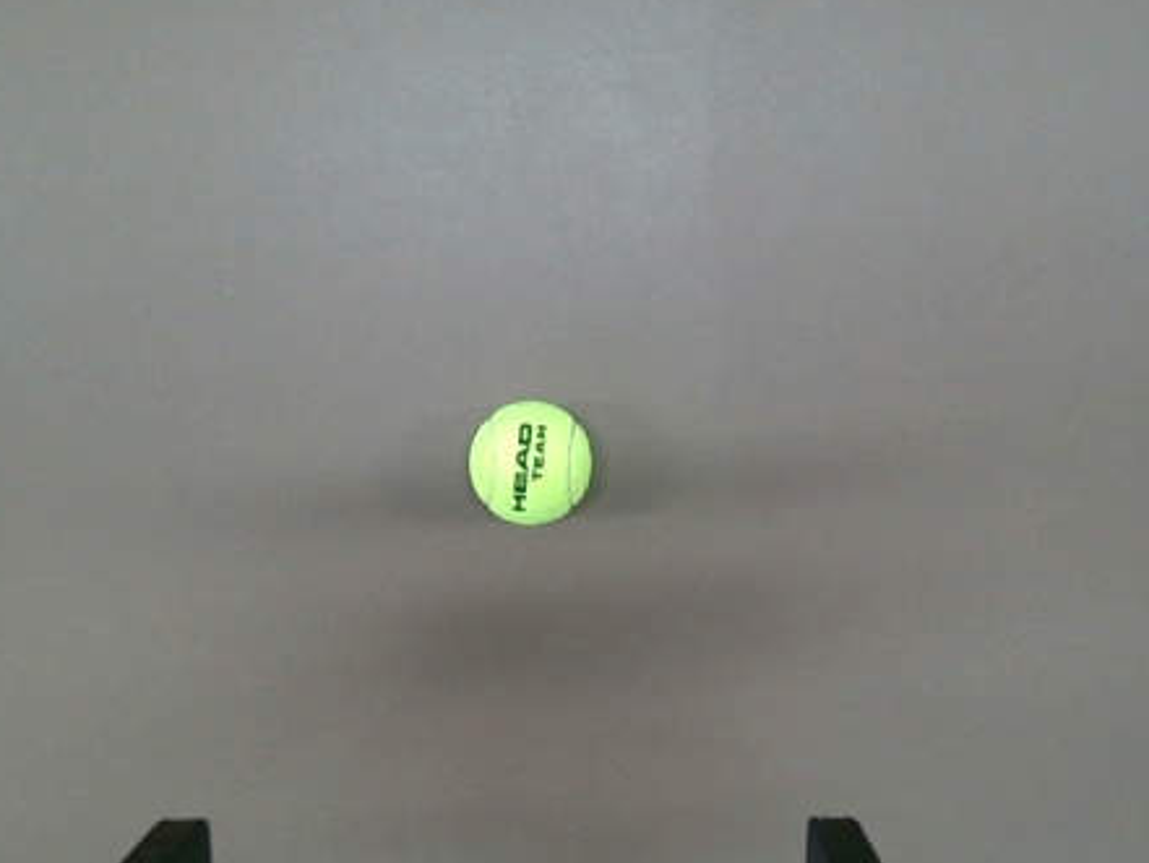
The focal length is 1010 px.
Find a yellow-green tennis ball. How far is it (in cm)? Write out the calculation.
Pixel: (530, 452)
Opposite edges: (530, 402), (530, 525)
Size in pixels = 525 - 402 = 123 px
Actual size ≈ 6.4 cm
Distance = focal length * actual size / size in pixels = 1010 * 6.4 / 123 = 52.6 cm
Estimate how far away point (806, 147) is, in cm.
54.9
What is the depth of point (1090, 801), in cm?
61.9
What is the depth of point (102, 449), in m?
0.58
